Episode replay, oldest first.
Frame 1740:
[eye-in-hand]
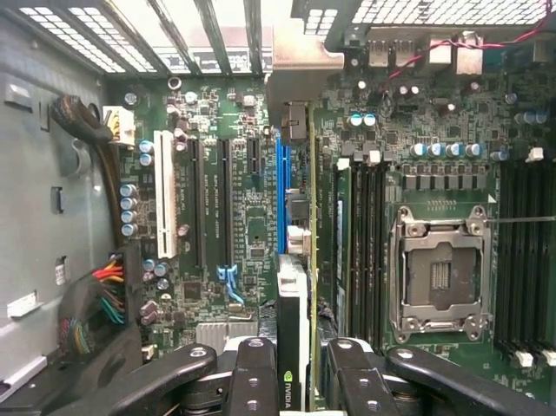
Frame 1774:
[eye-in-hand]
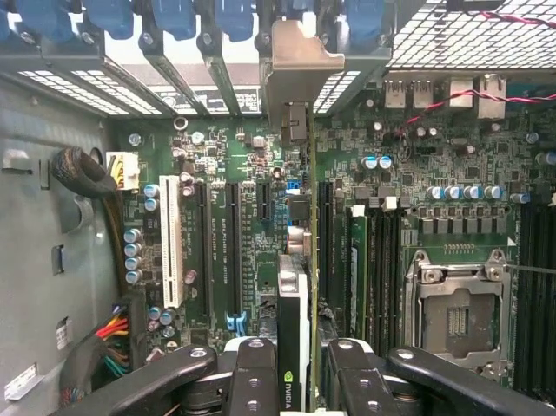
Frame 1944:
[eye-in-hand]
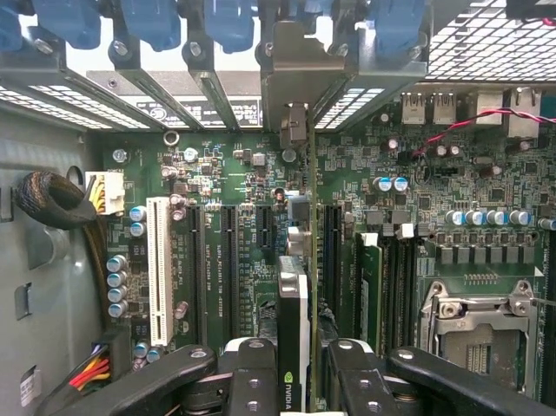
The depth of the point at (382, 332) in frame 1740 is 25.0 centimetres.
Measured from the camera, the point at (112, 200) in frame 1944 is 18.8 centimetres away.
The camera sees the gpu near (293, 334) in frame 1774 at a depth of 11.9 centimetres.
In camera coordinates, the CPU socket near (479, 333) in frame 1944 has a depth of 21.4 centimetres.
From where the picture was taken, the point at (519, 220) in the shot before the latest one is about 23.8 centimetres away.
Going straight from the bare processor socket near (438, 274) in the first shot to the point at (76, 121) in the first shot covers 25.3 centimetres.
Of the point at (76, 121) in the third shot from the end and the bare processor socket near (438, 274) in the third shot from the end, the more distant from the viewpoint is the bare processor socket near (438, 274) in the third shot from the end.
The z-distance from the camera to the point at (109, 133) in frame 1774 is 22.3 centimetres.
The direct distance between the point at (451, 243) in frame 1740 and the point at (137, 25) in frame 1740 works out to 23.7 centimetres.
